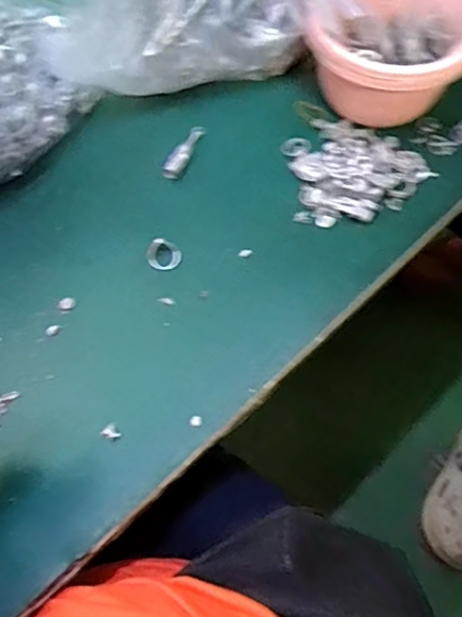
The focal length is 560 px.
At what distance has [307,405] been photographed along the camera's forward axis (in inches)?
49.66

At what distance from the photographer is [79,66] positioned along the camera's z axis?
528 mm

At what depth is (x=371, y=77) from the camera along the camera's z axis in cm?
46.4

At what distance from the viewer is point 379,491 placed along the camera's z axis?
42.72 inches

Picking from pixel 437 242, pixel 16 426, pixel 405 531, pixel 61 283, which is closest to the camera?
pixel 16 426

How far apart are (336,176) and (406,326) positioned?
0.82m

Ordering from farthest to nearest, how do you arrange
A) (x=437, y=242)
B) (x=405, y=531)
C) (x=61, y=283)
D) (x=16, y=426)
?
(x=437, y=242), (x=405, y=531), (x=61, y=283), (x=16, y=426)

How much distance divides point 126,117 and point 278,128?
0.511ft

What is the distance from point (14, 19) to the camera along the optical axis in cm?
55.0

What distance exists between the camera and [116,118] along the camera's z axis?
557 mm

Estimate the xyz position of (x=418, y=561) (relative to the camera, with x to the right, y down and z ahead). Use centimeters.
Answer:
(33.8, 45.6, 103.3)

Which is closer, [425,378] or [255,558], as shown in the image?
[255,558]

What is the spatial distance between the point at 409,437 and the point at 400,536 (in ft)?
0.61

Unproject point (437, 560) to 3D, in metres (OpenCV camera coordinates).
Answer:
(0.375, 0.455, 1.037)

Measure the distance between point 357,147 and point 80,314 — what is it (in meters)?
0.29

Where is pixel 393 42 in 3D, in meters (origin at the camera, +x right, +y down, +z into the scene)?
(0.154, -0.251, 0.513)

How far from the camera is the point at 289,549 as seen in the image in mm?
455

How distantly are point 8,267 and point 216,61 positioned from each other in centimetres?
27.9

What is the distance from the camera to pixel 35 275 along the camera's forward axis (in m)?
0.49

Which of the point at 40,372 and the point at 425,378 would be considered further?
the point at 425,378

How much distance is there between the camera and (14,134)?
1.599ft

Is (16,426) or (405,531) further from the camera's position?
(405,531)

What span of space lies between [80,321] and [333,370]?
2.833 ft
